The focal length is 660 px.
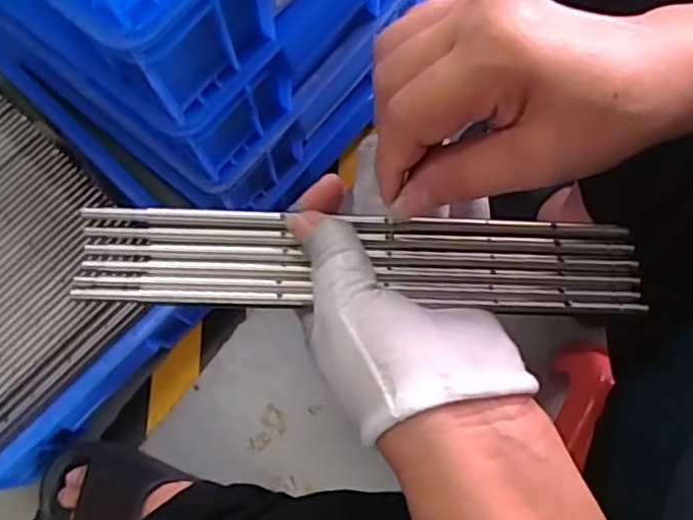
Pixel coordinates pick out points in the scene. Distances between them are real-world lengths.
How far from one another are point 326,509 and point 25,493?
0.52 m

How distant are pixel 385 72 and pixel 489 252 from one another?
10.0cm

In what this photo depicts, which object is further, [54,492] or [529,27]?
[54,492]

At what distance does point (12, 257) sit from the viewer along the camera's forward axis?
677 millimetres

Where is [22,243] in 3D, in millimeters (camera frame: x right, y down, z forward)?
(-335, -17, 681)

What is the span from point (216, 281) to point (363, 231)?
7.1 centimetres

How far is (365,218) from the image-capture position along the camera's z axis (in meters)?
0.30

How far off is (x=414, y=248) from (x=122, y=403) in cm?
47.7

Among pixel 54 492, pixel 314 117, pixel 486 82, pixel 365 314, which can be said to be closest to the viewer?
pixel 486 82

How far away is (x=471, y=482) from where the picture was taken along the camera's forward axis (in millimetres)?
232

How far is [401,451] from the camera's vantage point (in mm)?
239

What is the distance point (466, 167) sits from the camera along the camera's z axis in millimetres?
255

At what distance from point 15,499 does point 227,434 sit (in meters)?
0.23

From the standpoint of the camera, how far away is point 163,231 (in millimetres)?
296

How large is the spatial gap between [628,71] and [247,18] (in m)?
0.29

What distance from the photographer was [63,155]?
70.9cm

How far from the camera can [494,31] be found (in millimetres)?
225

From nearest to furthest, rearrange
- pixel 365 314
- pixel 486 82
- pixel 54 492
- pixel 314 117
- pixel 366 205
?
pixel 486 82, pixel 365 314, pixel 366 205, pixel 314 117, pixel 54 492

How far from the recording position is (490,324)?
0.27 m

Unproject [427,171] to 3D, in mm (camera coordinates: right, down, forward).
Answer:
(32, -35, 261)

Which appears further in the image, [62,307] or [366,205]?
[62,307]

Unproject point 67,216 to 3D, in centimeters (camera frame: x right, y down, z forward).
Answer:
(-29.2, -4.5, 68.7)

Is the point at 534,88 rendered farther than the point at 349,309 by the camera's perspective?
No
